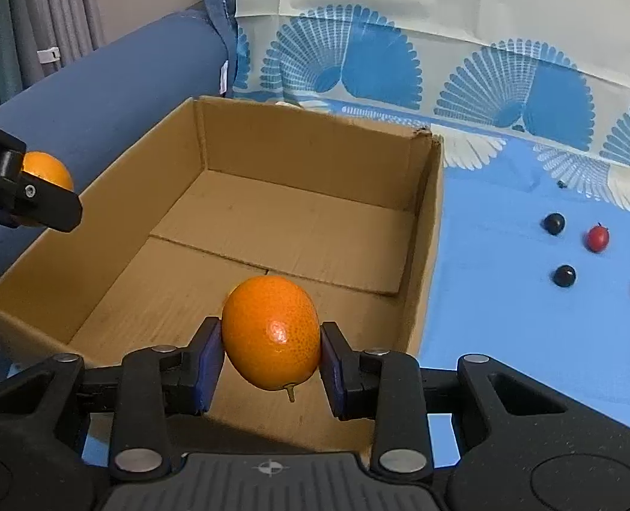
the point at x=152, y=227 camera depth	45.0 cm
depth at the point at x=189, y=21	65.1 cm
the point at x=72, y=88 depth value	45.1 cm
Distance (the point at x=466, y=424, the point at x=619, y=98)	72.6 cm
